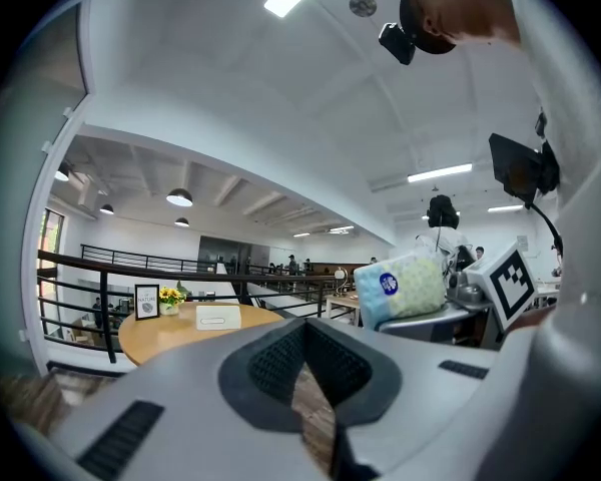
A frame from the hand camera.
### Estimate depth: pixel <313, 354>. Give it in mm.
89 mm, roughly.

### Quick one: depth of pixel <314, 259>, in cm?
I'd say 669.4 cm.

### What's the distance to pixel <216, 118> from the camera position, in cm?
Roughly 132.1 cm.

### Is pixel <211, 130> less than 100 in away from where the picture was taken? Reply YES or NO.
YES

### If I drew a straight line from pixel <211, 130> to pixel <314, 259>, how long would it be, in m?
It's about 5.976 m.

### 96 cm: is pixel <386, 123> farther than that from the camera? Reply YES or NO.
YES

